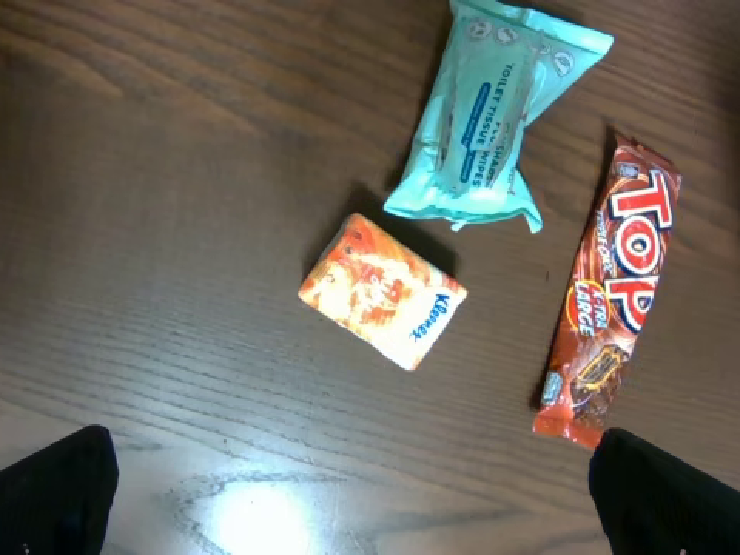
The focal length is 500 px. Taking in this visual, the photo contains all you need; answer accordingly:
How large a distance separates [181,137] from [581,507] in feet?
1.08

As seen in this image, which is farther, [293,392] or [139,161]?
[293,392]

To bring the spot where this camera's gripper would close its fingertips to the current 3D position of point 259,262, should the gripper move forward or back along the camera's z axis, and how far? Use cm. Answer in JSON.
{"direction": "forward", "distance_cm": 18.2}

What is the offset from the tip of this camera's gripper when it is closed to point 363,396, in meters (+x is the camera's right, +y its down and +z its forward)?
(0.000, 0.036, 0.198)

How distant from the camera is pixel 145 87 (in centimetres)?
25.9

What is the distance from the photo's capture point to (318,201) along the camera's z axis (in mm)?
279

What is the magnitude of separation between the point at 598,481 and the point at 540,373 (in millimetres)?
223

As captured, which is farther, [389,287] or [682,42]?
[682,42]

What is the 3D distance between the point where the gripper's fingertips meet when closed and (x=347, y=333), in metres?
0.19

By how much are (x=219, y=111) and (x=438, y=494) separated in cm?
25.6

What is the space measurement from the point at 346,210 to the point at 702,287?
0.23 meters

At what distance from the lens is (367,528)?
300 millimetres

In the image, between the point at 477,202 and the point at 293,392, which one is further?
the point at 293,392

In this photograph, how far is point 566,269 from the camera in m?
0.30

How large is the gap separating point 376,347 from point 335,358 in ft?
0.12

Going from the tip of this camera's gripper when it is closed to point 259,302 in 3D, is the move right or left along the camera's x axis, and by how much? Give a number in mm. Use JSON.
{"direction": "left", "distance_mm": 57}

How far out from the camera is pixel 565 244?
303 mm

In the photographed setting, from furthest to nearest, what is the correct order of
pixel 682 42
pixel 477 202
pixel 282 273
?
1. pixel 682 42
2. pixel 282 273
3. pixel 477 202

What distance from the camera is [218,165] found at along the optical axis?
10.58 inches

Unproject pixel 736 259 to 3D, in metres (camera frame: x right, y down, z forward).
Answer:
(0.231, -0.011, 0.322)

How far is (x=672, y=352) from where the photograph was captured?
32.1 centimetres

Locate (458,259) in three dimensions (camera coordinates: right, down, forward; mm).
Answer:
(51, -10, 294)

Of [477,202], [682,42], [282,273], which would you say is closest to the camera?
[477,202]

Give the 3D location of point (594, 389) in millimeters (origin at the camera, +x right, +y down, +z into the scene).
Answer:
(130, 65, 296)

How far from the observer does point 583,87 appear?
0.30 meters

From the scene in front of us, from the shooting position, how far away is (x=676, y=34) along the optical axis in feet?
0.99
